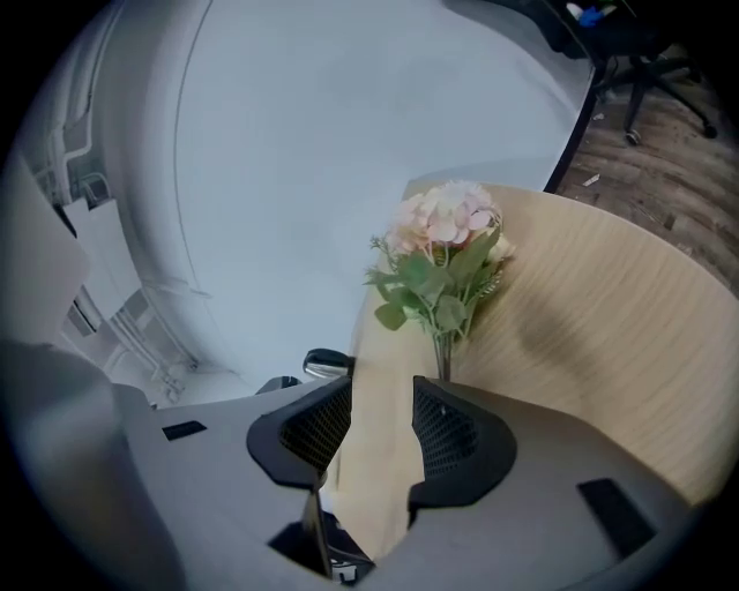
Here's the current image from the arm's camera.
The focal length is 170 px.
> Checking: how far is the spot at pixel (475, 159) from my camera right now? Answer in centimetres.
55.9
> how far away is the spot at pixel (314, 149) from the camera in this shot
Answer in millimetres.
568
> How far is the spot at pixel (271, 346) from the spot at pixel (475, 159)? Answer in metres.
1.986
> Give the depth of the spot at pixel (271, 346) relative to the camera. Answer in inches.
58.1
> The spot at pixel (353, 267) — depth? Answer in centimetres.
91.5
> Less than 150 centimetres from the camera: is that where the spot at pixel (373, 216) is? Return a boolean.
true
